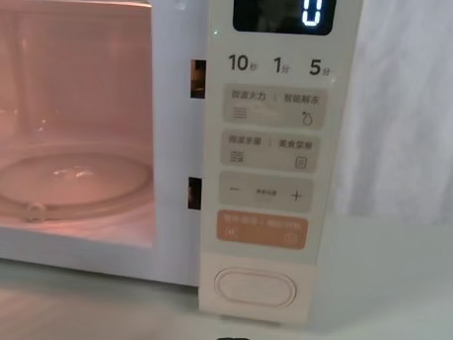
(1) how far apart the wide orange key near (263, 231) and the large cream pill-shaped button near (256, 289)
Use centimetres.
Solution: 4.6
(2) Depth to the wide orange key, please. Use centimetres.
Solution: 25.6
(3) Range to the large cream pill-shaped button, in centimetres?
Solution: 27.5
